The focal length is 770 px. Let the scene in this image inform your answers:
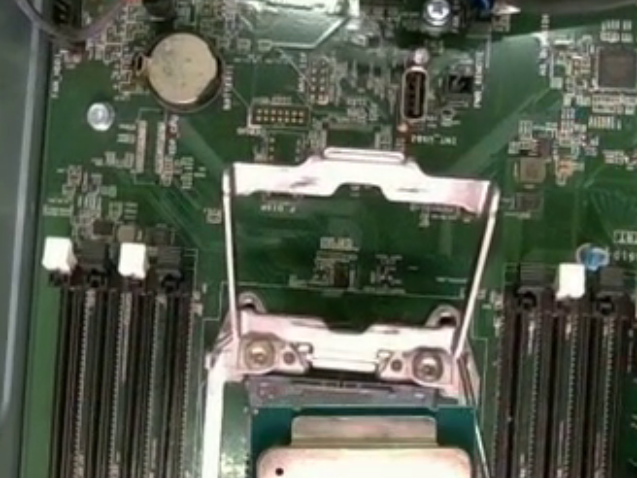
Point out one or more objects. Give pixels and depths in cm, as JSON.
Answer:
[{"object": "cpu cover", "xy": [358, 175], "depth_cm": 16.8}]

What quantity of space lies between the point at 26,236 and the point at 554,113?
0.503 feet

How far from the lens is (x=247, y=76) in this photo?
219 mm

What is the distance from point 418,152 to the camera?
217 millimetres

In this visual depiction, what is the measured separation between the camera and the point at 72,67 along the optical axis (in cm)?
22.2

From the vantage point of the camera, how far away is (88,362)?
0.22 m

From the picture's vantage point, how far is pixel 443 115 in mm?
217

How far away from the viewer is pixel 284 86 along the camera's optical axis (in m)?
0.22

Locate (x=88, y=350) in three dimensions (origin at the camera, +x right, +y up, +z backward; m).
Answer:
(-0.065, -0.031, -0.217)

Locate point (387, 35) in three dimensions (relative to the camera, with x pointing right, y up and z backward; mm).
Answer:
(20, 58, -218)

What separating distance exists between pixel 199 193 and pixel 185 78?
0.03 metres

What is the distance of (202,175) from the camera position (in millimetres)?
220

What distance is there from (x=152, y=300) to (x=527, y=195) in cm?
10.9

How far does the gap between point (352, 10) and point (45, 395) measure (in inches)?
5.52

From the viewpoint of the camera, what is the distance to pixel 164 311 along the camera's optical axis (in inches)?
8.53
